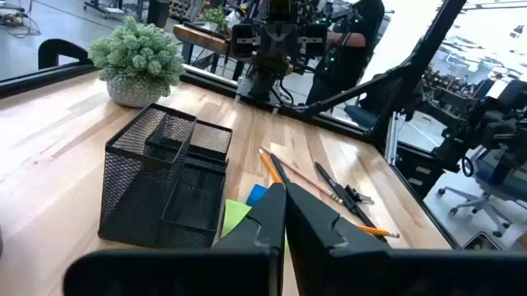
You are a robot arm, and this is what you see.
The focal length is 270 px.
From the fingertips, the distance to the plant at [134, 57] comes to 40.5 cm.
